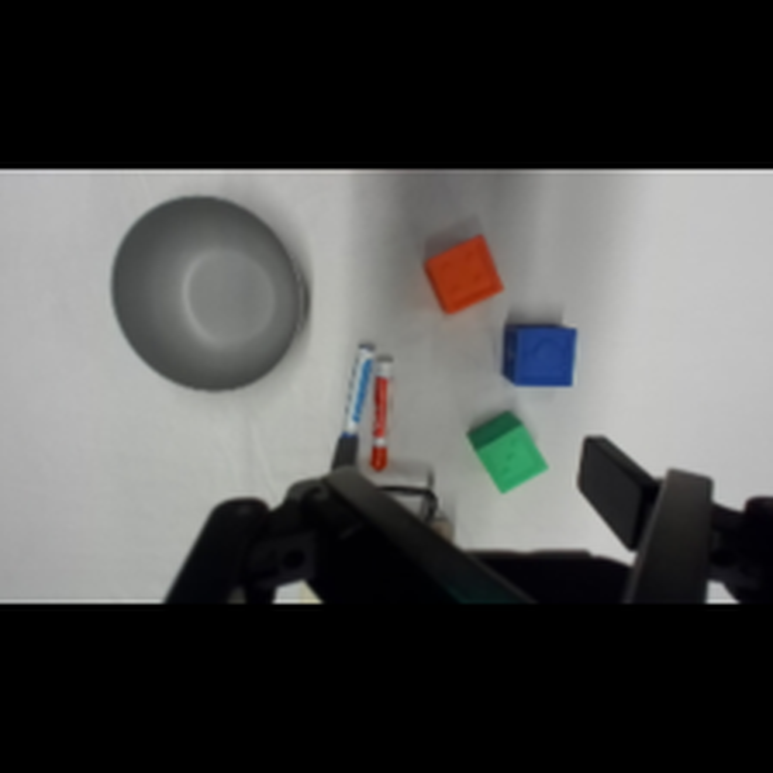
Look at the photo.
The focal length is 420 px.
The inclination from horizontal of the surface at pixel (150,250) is 65 deg.
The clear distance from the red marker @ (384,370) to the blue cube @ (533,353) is 11.3cm.
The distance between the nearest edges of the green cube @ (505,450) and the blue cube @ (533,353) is 3.7cm.
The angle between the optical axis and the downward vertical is 11 deg.
